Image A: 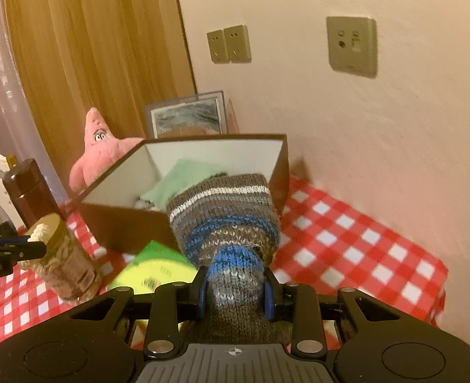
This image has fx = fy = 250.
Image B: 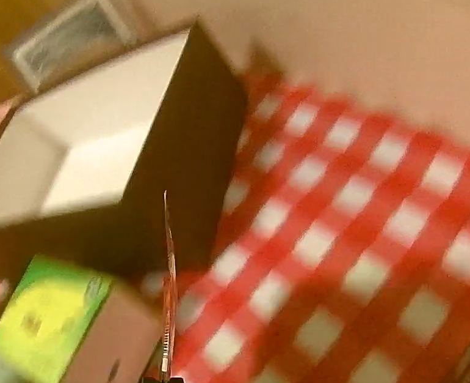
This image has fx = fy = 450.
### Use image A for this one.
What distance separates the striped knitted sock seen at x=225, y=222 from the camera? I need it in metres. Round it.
Estimated at 0.15 metres.

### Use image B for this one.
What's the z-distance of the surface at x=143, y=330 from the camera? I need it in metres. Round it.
Somewhere near 0.35 metres.

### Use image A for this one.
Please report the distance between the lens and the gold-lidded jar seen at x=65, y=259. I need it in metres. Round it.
It's 0.32 metres away.

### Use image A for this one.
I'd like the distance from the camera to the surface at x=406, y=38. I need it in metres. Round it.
About 0.23 metres.

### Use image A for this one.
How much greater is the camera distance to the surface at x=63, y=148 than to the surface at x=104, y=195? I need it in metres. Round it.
The surface at x=63, y=148 is farther by 0.14 metres.

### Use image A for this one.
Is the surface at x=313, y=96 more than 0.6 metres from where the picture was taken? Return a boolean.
False

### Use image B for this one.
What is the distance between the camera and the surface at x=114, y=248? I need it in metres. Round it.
Close to 0.38 metres.

